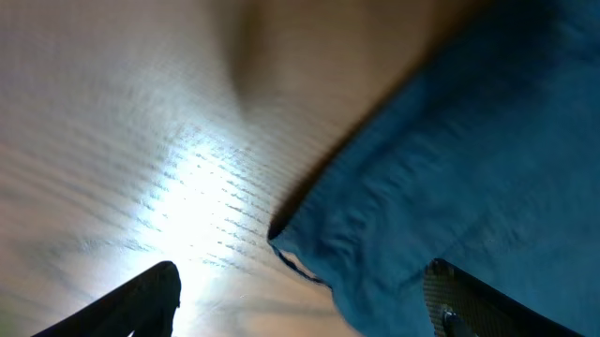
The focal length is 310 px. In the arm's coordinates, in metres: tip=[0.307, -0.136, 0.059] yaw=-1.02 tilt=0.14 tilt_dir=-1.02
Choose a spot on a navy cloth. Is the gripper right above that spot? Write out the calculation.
Navy cloth: at (461, 183)
Going straight down, the gripper lands at: (281, 174)
Offset right in the image ≈ 0.098 m
Offset up in the image ≈ -0.007 m
Image right, in the arm's axes = (cos(yaw), sin(yaw)) = (cos(-1.02), sin(-1.02)) = (0.523, -0.852)
Image up, in the arm's axes = (-sin(yaw), cos(yaw)) = (0.852, 0.523)
Move = offset right × image right + offset up × image up = 0.098 × (0.523, -0.852) + (-0.007) × (0.852, 0.523) = (0.045, -0.087) m
Target = tip + move = (0.307, -0.136) + (0.045, -0.087) = (0.352, -0.223) m
Length of the move = √(0.045² + (-0.087)²) = 0.098 m
Lined up (within 0.02 m)? 0.098 ≥ 0.02, so no
